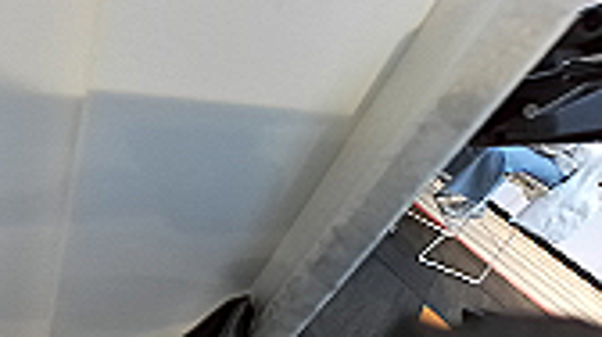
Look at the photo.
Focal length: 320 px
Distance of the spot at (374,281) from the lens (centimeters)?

179.4 centimeters.

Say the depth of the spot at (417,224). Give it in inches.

102.0 inches.

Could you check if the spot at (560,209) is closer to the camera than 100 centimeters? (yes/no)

No.

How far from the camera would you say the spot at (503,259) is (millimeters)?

2732 millimeters.

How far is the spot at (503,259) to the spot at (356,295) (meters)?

1.822 meters.

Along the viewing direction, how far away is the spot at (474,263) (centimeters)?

249.3 centimeters.

